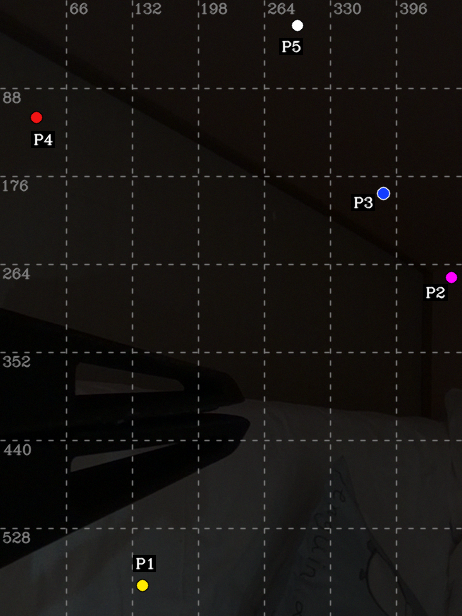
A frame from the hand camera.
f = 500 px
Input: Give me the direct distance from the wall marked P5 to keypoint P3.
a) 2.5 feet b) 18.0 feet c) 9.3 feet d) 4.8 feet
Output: a) 2.5 feet
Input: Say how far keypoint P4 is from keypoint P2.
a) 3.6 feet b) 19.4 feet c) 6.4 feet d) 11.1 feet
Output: c) 6.4 feet
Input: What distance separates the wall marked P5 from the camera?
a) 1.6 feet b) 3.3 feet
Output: b) 3.3 feet
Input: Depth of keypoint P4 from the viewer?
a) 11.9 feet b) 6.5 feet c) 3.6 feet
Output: c) 3.6 feet
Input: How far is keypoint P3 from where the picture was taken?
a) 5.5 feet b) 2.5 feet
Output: a) 5.5 feet
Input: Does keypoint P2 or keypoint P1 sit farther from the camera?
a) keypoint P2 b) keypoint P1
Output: a) keypoint P2
